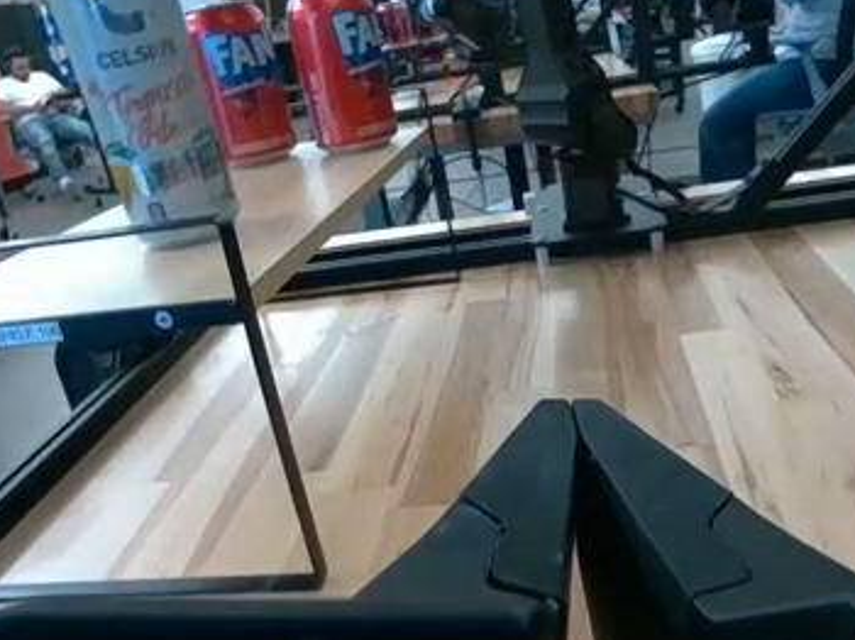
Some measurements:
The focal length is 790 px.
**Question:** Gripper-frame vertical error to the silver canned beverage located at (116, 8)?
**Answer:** 2.3 inches up

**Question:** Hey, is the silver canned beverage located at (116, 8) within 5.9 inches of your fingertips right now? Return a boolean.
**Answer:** false

